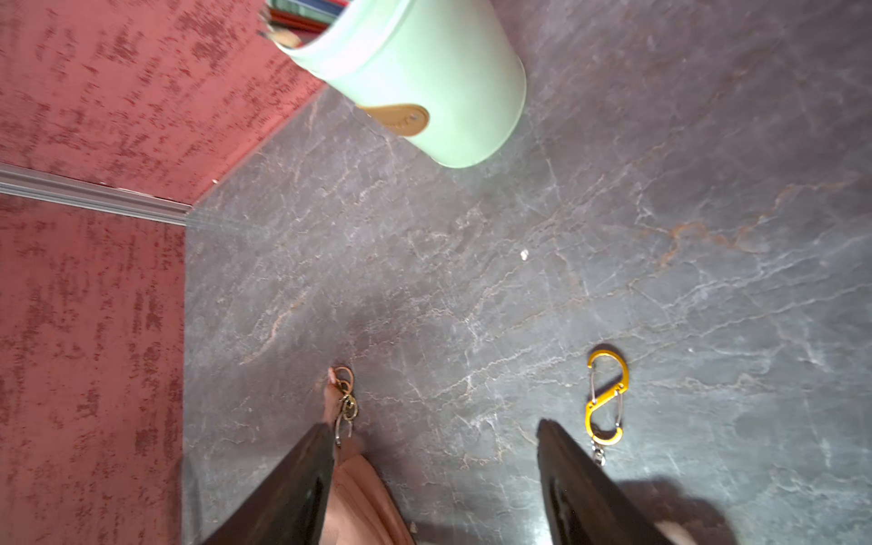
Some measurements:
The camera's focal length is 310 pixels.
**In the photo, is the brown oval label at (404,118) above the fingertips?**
Yes

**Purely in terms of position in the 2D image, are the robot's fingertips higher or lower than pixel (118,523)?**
Higher

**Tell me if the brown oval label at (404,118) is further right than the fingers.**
No

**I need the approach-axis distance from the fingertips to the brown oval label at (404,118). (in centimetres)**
15.8 centimetres

